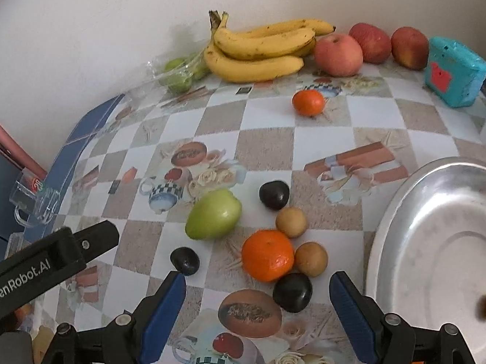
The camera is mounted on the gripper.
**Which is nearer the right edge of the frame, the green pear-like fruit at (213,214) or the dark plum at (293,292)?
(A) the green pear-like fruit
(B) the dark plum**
B

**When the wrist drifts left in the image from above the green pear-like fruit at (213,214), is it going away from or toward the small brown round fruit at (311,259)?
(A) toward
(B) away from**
B

